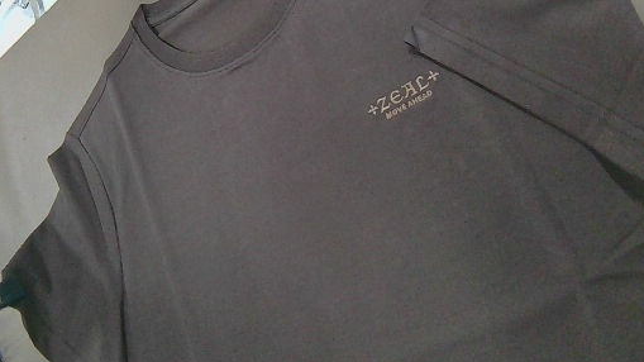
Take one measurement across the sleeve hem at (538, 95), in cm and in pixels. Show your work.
Real size ≈ 2.2 cm
Edges: (530, 110), (549, 78)
Size in the image = √((549 − 530)² + (110 − 78)²) = 37 px
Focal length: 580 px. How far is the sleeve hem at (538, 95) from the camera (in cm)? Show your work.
Depth = focal length × real size / size in the image = 580 × 2.2 / 37 = 34.5 cm
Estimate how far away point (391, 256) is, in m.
0.393
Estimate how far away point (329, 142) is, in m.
0.431
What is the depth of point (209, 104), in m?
0.502
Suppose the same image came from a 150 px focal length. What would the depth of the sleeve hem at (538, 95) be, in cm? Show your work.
Depth = focal length × real size / size in the image = 150 × 2.2 / 37 = 8.9 cm
